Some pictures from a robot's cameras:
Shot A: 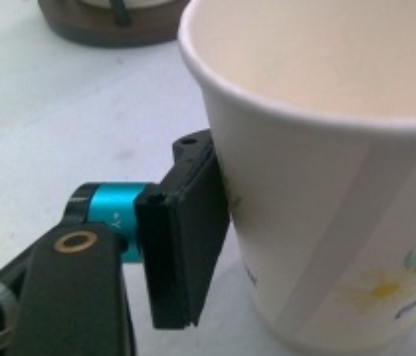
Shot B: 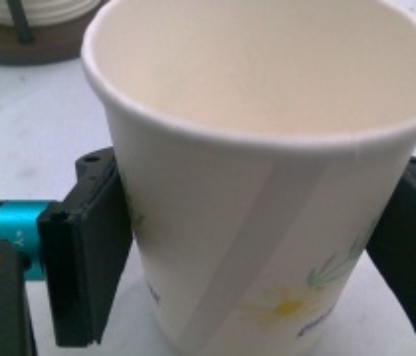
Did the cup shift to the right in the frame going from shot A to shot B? no
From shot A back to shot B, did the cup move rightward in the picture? no
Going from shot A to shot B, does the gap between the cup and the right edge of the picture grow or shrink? grow
